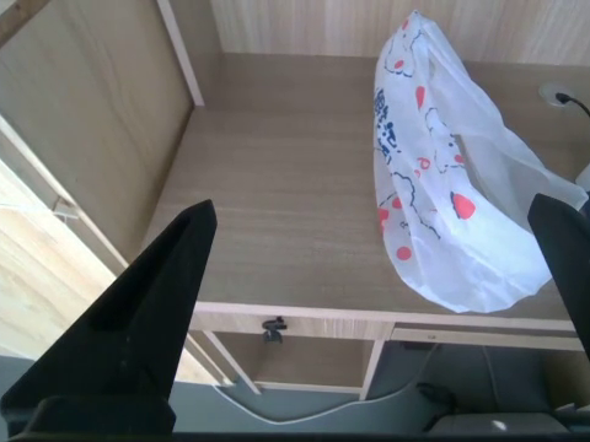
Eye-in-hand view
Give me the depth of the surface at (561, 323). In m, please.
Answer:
0.430
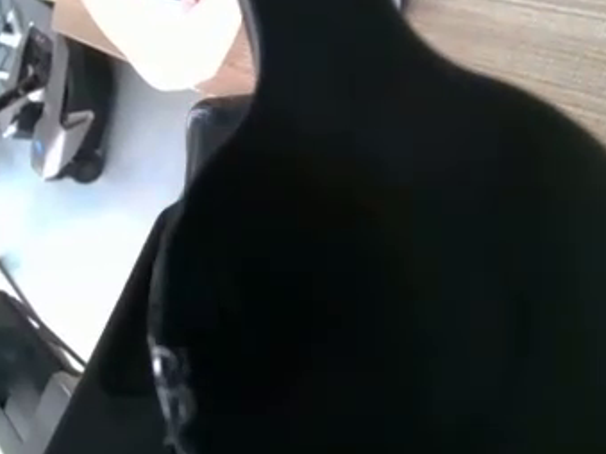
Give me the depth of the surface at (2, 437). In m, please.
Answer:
0.556
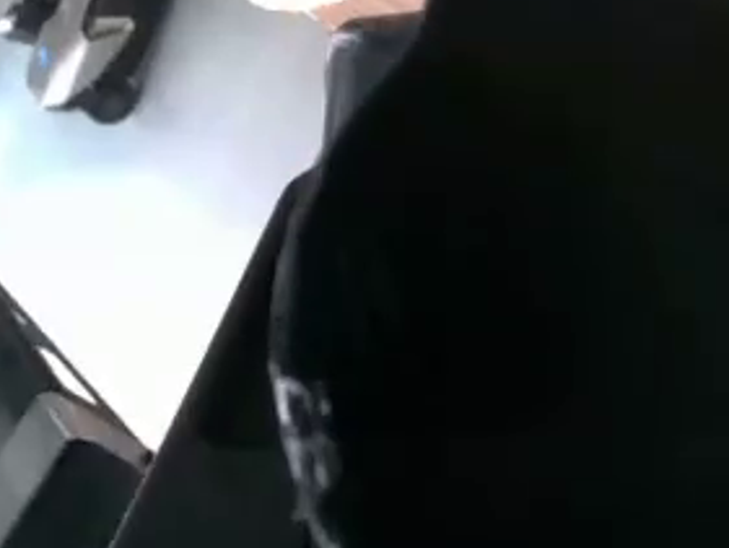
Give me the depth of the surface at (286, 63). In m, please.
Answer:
1.819
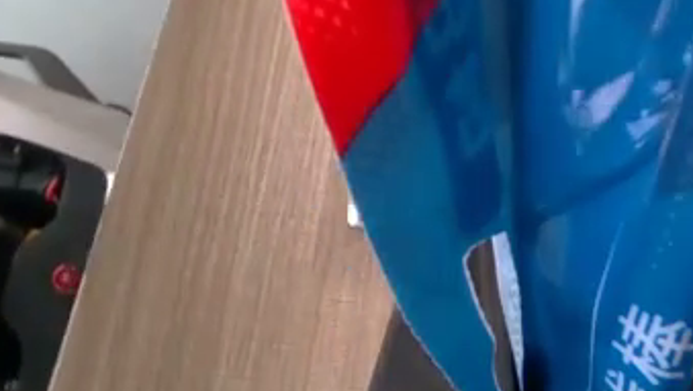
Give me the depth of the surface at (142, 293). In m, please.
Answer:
0.276
